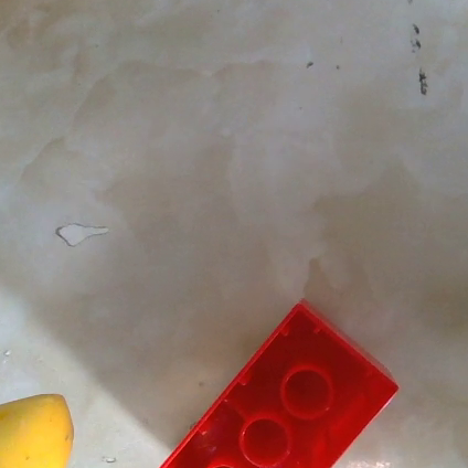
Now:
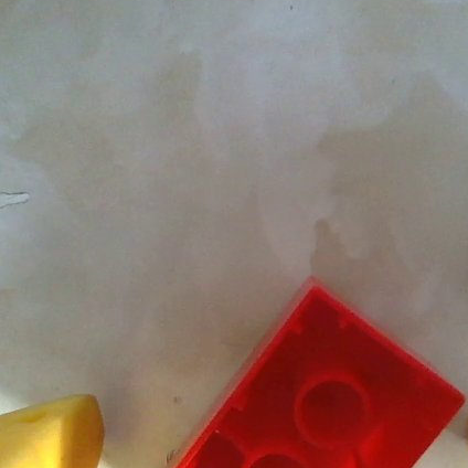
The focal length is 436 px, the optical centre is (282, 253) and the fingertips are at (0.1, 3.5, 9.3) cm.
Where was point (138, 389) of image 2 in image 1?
[173, 374]
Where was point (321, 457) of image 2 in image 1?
[298, 423]
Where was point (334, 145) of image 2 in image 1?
[326, 205]
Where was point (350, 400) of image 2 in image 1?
[320, 384]
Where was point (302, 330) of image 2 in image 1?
[288, 333]
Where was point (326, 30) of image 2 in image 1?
[324, 124]
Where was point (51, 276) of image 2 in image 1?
[118, 287]
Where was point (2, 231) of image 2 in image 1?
[88, 253]
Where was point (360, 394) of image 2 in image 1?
[326, 380]
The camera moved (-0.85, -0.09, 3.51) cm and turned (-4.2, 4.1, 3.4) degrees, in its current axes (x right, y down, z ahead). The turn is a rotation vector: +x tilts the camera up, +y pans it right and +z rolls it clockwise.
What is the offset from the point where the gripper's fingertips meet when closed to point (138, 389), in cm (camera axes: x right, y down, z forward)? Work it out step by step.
In image 1: (173, 374)
Lens distortion: small
Corrected for the turn = (173, 374) rotated by (4.2, -4.1, -3.4) degrees = (148, 349)
Shift in y = 349 - 389 = -40 px
Pixels from centre = 349 - 253 = 96 px
Depth = (focal length * move down - pixels from centre * move ahead) / shift = (436 * (-0.09) - 96 * 3.51) / (-40) = (-39.24 - 336.96) / (-40) = -376.2 / (-40) = 9.4 cm
Right of the camera = (x - centre x) * depth / focal length = (138 - 282) * 9.4 / 436 = -3.1 cm
Down from the camera = (y - centre y) * depth / focal length = (389 - 253) * 9.4 / 436 = 2.9 cm
From the fingertips = (right, down, depth) - fingertips = (-3.1, 2.9, 9.4) - (0.1, 3.5, 9.3) = (-3.2, -0.6, 0.1) cm
Between the fingers? maybe
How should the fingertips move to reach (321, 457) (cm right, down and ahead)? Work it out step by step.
In image 1: (298, 423)
Lens distortion: small
Corrected for the turn = (298, 423) rotated by (4.2, -4.1, -3.4) degrees = (276, 387)
Shift in y = 387 - 457 = -70 px
Pixels from centre = 387 - 253 = 134 px
Depth = (focal length * move down - pixels from centre * move ahead) / shift = (436 * (-0.09) - 134 * 3.51) / (-70) = (-39.24 - 470.34) / (-70) = -509.58 / (-70) = 7.3 cm
Right of the camera = (x - centre x) * depth / focal length = (321 - 282) * 7.3 / 436 = 0.7 cm
Down from the camera = (y - centre y) * depth / focal length = (457 - 253) * 7.3 / 436 = 3.4 cm
From the fingertips = (right, down, depth) - fingertips = (0.7, 3.4, 7.3) - (0.1, 3.5, 9.3) = (0.6, -0.1, -2.0) cm
Between the fingers? yes
